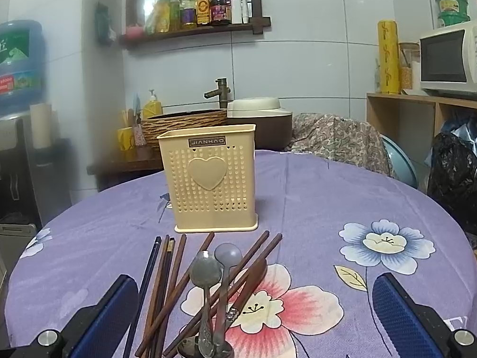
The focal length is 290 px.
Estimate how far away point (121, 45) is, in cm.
127.0
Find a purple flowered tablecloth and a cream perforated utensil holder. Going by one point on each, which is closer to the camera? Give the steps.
Purple flowered tablecloth: at (349, 314), depth ≈ 25.7 cm
Cream perforated utensil holder: at (209, 179), depth ≈ 41.4 cm
Depths: 25.7 < 41.4
Answer: purple flowered tablecloth
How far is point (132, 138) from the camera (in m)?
1.294
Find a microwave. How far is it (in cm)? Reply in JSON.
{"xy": [453, 60], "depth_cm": 74.6}
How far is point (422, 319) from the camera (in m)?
0.073
